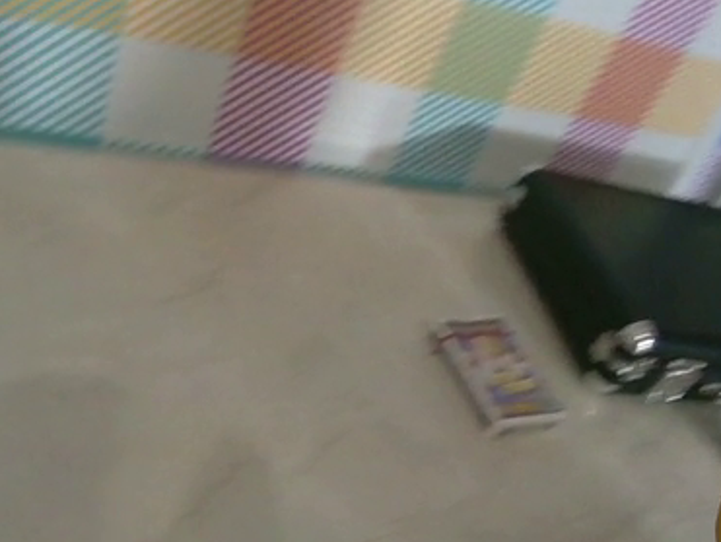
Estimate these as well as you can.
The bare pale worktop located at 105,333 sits 17.0 inches from the camera.
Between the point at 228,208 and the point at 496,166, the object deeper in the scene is the point at 496,166.
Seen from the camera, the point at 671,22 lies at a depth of 27.9 inches.
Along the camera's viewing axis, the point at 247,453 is 16.0 inches out.
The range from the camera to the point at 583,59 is 27.7 inches.
